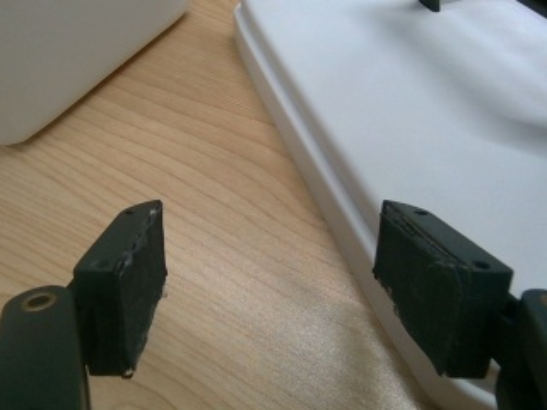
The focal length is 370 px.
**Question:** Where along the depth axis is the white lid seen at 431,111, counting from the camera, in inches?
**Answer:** 5.8

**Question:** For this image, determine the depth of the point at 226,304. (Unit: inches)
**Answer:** 5.2

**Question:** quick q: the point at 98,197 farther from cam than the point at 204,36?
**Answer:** No

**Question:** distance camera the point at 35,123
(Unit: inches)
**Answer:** 6.8

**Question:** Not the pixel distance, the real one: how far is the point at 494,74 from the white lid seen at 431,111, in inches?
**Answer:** 1.4

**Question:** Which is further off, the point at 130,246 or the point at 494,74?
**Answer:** point at 494,74

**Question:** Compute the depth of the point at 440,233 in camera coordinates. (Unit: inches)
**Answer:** 3.2

